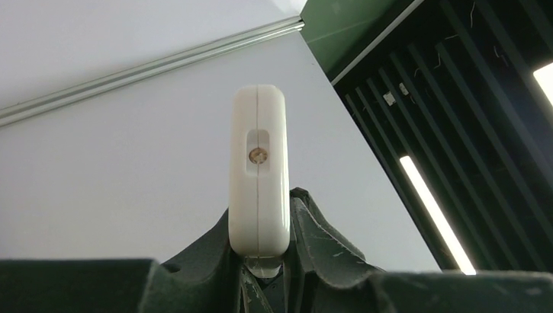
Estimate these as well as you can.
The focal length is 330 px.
Input: Which is further into the scene, the spot at pixel <287, 256> or the spot at pixel <229, 7>?
Output: spot at pixel <229, 7>
Input: Which is further into the scene, the spot at pixel <242, 93> or the spot at pixel <28, 225>?
Output: spot at pixel <28, 225>
Input: Which is further into the scene, the spot at pixel <252, 159> or the spot at pixel <486, 205>?
Output: spot at pixel <486, 205>
